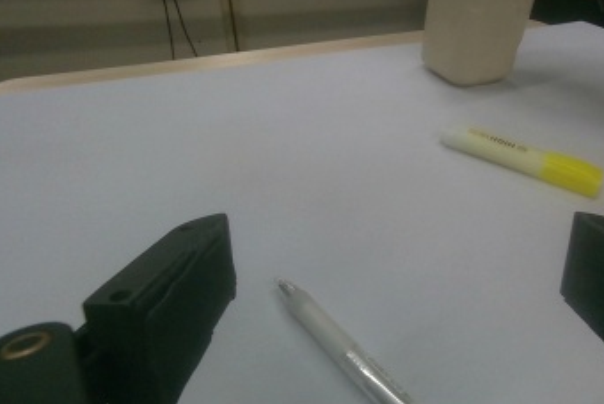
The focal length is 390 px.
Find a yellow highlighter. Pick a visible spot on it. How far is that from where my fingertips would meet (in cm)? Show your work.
Where the fingertips would meet: at (393, 232), depth: about 11.4 cm
Yellow highlighter: at (558, 168), depth: about 27.4 cm
Ahead = object depth - fingertip depth = 27.4 - 11.4 = 16.0 cm
Right of the fingertips: about 13.1 cm
Down from the fingertips: about -3.5 cm
Distance = sqrt(ahead^2 + right^2 + down^2) = sqrt(16.0^2 + 13.1^2 + (-3.5)^2) = 21.0 cm
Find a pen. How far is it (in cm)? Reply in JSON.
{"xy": [361, 369], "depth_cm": 16.5}
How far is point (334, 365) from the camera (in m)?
0.170
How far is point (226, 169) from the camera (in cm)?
27.2
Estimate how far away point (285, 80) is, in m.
0.387
